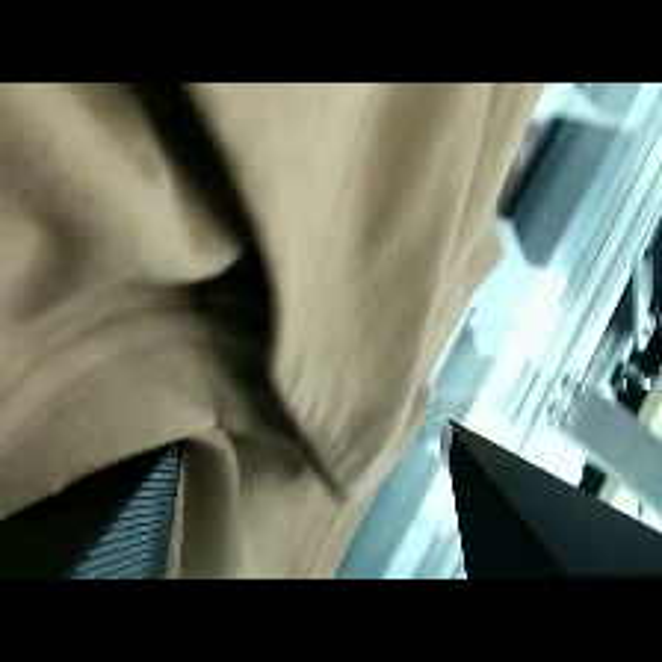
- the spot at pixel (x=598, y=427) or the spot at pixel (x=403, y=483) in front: spot at pixel (x=403, y=483)
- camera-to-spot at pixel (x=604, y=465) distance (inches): 16.5
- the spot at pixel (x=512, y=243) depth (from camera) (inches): 13.8
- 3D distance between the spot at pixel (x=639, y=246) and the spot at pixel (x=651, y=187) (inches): 1.5
